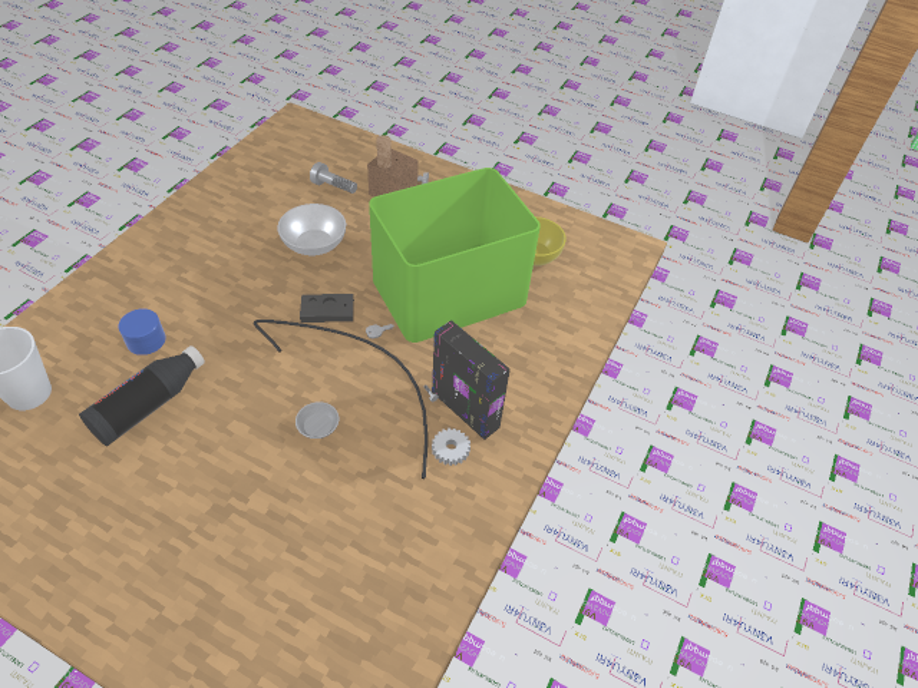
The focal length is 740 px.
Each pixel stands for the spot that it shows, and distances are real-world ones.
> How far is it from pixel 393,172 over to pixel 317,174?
About 142 mm.
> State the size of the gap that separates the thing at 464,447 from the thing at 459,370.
About 17 mm.
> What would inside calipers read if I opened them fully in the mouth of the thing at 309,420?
About 53 mm.
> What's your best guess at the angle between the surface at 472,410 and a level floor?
About 90°.
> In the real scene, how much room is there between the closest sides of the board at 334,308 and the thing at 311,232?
About 76 mm.
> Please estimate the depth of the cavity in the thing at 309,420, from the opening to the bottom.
About 12 mm.
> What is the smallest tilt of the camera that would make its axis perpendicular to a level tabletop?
About 40°.
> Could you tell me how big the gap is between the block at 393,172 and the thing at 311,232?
About 97 mm.
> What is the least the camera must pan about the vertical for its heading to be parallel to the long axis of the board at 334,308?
About 83°.
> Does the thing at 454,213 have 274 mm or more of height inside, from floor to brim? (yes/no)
No.
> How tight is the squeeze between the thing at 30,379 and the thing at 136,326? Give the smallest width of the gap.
About 100 mm.
